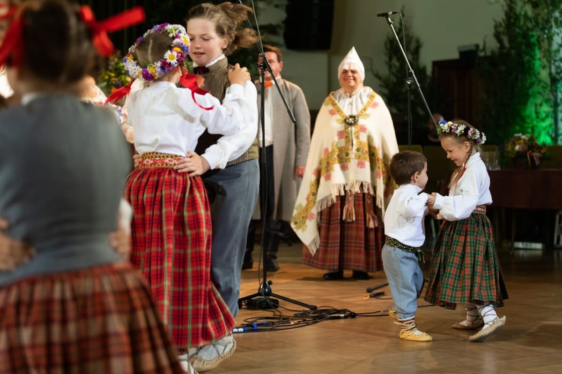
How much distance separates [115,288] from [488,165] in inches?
253

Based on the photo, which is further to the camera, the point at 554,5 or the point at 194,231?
the point at 554,5

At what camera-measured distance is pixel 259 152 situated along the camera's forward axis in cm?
662

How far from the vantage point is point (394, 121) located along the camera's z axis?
10703mm

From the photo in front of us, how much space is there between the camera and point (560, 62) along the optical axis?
32.7 feet

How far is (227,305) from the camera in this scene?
9.90 ft

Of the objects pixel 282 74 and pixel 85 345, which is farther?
pixel 282 74

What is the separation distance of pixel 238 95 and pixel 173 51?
1.14 ft

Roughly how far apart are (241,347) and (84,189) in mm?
2173

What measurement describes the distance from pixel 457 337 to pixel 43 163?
9.19 ft

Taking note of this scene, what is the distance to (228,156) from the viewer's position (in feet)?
9.46

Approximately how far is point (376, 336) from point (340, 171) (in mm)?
2083

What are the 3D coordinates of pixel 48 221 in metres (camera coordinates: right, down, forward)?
(-0.44, 0.06, 1.49)

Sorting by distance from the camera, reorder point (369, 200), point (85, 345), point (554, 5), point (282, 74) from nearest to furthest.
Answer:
1. point (85, 345)
2. point (369, 200)
3. point (554, 5)
4. point (282, 74)

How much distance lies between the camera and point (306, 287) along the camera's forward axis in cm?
551

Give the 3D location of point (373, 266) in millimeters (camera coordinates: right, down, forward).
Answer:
(675, 580, 5754)

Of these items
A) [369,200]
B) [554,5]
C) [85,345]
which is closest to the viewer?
[85,345]

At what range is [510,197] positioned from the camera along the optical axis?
7.23 meters

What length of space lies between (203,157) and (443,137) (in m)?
1.72

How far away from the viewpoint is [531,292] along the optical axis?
5312 millimetres

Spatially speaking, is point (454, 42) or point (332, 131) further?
point (454, 42)

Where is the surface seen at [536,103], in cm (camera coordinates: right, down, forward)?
(330, -108, 1015)

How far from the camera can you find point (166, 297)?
8.60 ft
